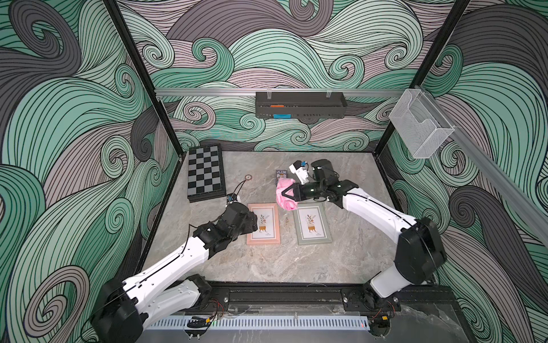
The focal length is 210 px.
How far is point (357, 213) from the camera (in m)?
0.577
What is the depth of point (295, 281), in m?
0.801
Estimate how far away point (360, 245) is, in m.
0.882
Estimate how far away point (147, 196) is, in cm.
95.9
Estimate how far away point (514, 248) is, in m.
0.579
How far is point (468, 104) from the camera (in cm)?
71.0
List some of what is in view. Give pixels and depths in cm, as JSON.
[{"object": "black white chessboard", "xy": [206, 177], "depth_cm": 106.6}]
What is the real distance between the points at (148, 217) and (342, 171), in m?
1.008
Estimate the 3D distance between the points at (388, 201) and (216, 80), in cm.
100.8
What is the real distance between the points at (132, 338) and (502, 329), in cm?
98.5
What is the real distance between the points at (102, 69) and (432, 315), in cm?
140.1
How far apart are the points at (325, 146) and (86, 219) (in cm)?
112.1
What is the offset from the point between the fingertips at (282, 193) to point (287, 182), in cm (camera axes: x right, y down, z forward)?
1.7, -4.4, -2.3
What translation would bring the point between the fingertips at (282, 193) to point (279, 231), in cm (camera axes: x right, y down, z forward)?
-0.7, 17.6, 8.6
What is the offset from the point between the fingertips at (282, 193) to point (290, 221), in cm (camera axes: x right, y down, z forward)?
4.6, 14.5, 13.6
